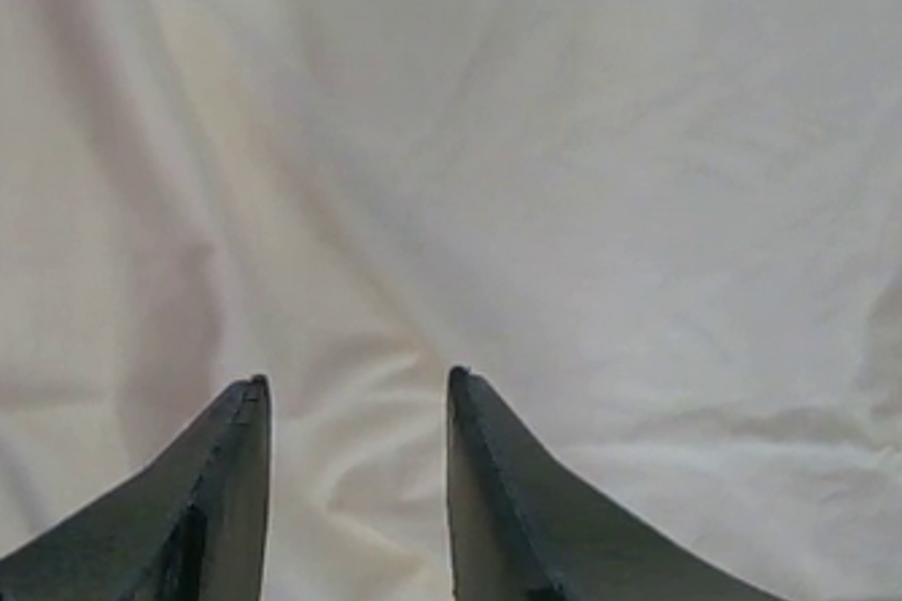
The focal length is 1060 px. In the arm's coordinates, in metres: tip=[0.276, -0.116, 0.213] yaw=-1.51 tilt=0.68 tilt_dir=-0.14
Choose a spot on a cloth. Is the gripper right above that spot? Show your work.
Cloth: at (663, 22)
Spot straight below the gripper: (263, 197)
Error right in the picture ≈ 0.135 m
Error up in the picture ≈ 0.055 m
Picture right, in the arm's axes = (cos(yaw), sin(yaw)) = (cos(-1.51), sin(-1.51)) = (0.061, -0.998)
Picture up, in the arm's axes = (-sin(yaw), cos(yaw)) = (0.998, 0.061)
Move = error right · picture right + error up · picture up = 0.135 · (0.061, -0.998) + 0.055 · (0.998, 0.061) = (0.063, -0.131) m
Target = tip + move = (0.276, -0.116) + (0.063, -0.131) = (0.339, -0.247) m
Distance to move = √(0.063² + (-0.131)²) = 0.145 m
Lined up (within 0.02 m)? 0.145 ≥ 0.02, so no
